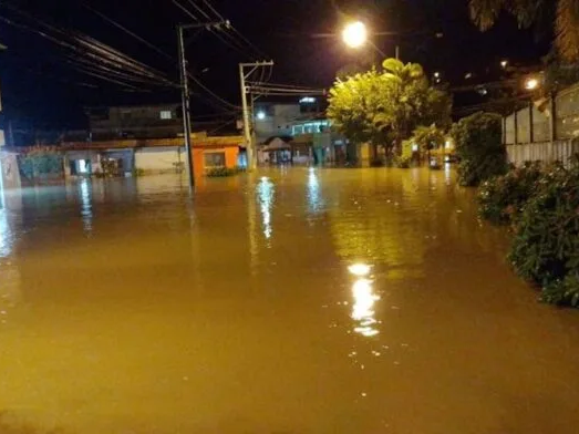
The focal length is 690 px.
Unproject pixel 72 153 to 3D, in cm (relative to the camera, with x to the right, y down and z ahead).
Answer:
(-1948, -571, 6175)

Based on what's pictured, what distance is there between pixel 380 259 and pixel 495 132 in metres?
13.4

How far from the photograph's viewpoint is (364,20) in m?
40.6

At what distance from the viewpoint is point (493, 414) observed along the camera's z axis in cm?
458

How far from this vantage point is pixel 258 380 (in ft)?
17.6

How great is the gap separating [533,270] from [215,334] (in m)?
3.42

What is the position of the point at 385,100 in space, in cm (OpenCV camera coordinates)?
(665, -807, 4804)

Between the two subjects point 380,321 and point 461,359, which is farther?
point 380,321

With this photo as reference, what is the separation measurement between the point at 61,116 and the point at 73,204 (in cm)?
4968

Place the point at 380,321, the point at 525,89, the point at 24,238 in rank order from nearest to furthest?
the point at 380,321, the point at 24,238, the point at 525,89

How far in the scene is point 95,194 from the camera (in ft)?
103

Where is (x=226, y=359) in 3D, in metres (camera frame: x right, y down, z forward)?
(-0.54, 1.21, 5.90)

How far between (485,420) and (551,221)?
3.26 meters

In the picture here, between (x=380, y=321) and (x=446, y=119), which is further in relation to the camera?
(x=446, y=119)

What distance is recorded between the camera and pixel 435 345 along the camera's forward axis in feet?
20.0

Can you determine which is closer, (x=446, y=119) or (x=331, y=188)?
(x=331, y=188)

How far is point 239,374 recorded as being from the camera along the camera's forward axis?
217 inches

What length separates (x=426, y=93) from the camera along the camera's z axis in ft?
156

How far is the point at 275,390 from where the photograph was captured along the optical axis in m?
5.13

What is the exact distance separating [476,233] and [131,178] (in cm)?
4104

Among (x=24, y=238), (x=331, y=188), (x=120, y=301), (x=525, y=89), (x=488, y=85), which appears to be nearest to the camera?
(x=120, y=301)

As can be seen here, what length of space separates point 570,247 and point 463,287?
1.76 metres

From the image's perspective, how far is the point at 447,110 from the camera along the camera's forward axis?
4971cm
